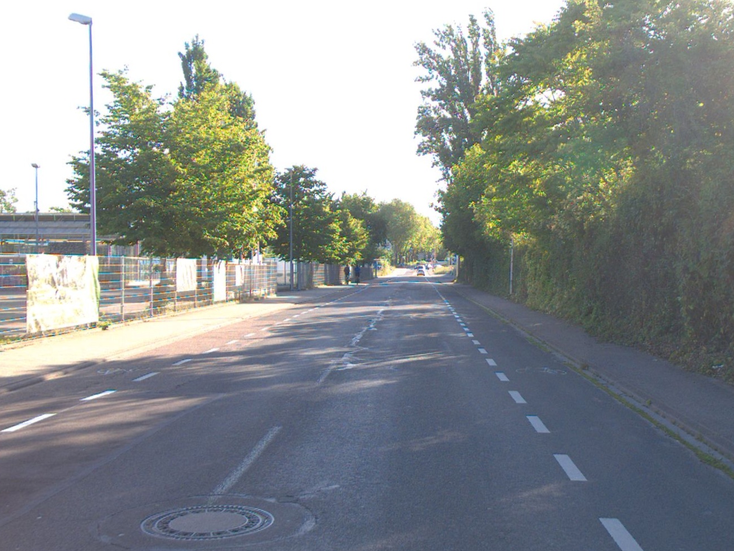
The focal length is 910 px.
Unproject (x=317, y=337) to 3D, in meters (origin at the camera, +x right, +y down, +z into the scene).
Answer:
(-0.99, 1.21, 18.64)

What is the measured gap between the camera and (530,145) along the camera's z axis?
20.7 metres

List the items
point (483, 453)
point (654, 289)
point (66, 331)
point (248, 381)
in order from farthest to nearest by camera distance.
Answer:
point (66, 331)
point (654, 289)
point (248, 381)
point (483, 453)

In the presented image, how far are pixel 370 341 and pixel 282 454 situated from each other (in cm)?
1061

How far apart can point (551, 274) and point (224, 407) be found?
22481 mm

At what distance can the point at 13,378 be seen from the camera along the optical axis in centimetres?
1301

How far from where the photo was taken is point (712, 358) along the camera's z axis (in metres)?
12.5

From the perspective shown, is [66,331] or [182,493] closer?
[182,493]

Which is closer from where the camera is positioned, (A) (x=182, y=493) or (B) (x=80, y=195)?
(A) (x=182, y=493)

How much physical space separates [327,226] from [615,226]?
144 feet

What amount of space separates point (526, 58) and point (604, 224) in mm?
4163

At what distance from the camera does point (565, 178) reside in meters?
23.1

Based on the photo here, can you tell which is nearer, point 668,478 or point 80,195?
point 668,478

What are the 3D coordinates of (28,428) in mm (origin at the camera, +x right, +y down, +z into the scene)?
(-3156, 1363, 8790)

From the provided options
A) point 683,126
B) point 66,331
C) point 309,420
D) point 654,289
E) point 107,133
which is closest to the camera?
point 309,420

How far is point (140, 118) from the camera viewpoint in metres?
28.2

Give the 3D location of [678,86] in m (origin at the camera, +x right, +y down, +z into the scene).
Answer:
(5.19, -3.00, 14.73)

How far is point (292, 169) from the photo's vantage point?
208 ft

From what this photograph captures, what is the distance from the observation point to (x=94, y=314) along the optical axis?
22025 mm

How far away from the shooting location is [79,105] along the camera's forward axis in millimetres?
28116

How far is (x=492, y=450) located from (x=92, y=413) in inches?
176

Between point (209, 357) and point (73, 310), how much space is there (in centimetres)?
676

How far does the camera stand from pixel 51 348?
673 inches
